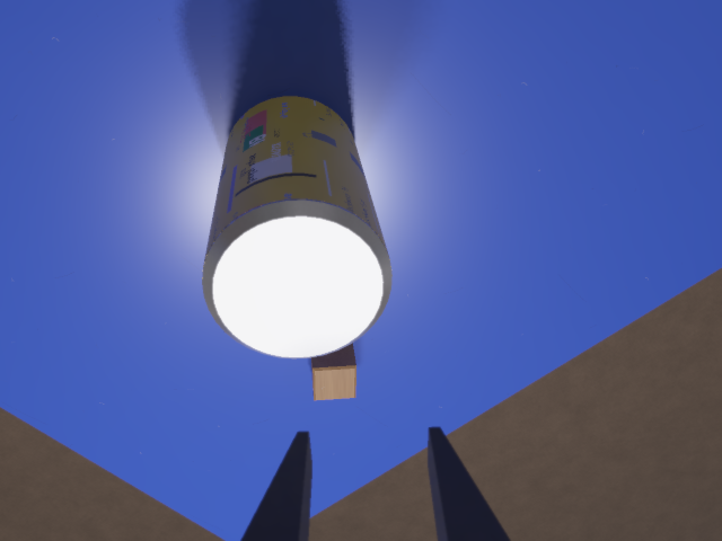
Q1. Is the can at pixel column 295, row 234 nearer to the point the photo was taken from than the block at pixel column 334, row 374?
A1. yes

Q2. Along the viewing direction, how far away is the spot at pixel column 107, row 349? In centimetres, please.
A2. about 36.6 centimetres

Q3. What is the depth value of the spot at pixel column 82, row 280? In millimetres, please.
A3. about 339 millimetres

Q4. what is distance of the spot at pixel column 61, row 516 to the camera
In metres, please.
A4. about 1.593 metres

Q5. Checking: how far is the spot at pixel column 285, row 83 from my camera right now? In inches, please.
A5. about 11.6 inches

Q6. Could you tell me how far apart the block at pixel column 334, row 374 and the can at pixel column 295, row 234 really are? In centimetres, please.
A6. about 17.7 centimetres

